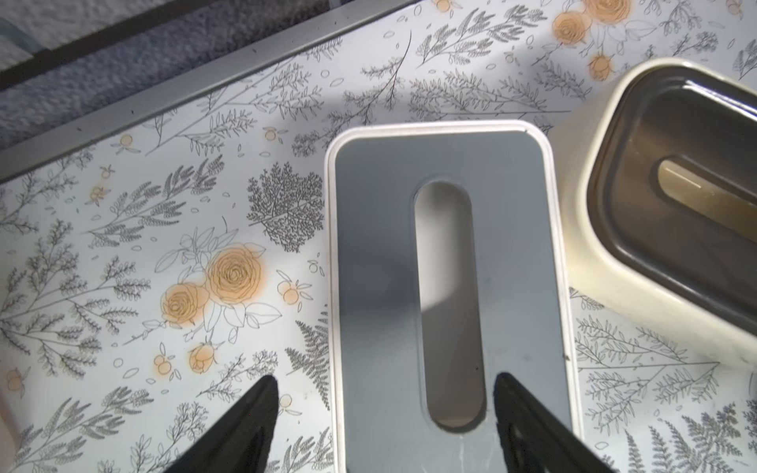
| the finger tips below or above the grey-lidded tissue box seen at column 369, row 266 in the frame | below |
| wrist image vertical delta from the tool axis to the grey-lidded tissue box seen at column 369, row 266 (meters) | 0.011 up |
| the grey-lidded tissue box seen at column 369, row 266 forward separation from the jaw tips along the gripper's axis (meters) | 0.056 |
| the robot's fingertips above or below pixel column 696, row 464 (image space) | above |
